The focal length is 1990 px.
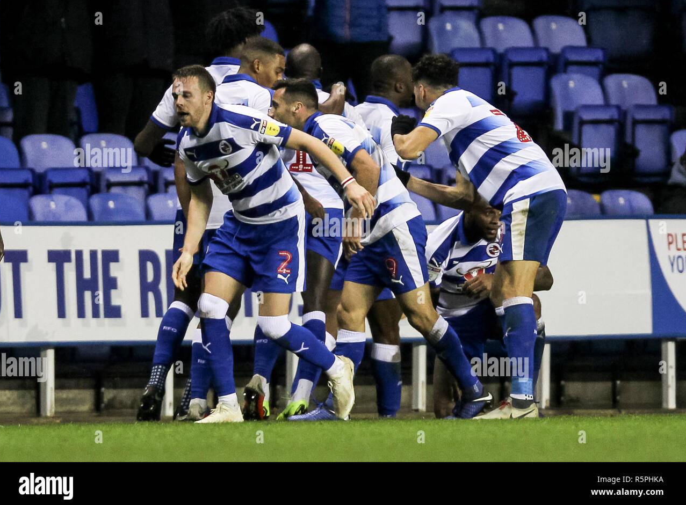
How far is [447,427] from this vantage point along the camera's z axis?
838 cm

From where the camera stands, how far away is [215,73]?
38.0ft

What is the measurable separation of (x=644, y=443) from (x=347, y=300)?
11.4 ft

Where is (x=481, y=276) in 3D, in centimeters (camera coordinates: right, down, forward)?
(79, 14, 1136)

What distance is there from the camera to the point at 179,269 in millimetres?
9749

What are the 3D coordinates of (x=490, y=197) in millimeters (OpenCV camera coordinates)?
(776, -290, 10454)

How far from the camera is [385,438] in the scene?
7.98m

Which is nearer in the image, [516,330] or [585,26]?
[516,330]

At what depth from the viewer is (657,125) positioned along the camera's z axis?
19.8 metres

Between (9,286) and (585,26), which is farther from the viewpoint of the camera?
(585,26)

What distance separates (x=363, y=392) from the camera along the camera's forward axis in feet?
50.5

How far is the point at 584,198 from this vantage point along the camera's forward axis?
56.9ft

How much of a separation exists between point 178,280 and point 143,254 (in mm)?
4748

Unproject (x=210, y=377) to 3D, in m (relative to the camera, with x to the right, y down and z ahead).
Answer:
(-0.72, 0.68, 10.82)

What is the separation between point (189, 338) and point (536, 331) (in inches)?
158

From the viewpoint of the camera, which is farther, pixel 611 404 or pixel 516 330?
pixel 611 404

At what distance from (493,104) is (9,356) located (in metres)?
7.04

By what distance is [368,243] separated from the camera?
1096 centimetres

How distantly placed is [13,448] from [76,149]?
10.0 meters

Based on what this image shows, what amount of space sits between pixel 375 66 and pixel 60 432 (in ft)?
17.4

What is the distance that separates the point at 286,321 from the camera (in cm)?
1001
